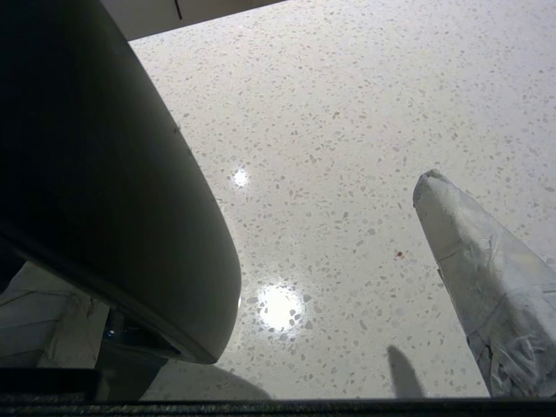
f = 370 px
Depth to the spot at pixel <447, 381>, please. 191 millimetres from the camera.
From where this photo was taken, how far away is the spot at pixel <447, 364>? About 195 millimetres from the camera.
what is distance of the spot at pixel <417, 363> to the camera Depth: 196 millimetres.
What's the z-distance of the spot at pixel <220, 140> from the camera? 283 millimetres.
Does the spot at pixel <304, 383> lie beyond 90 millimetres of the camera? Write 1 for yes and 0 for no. 1
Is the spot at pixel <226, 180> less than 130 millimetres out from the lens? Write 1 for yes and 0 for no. 0
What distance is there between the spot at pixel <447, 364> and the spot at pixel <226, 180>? My estimate is 171 millimetres.
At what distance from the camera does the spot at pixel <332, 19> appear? Depth: 345 millimetres.
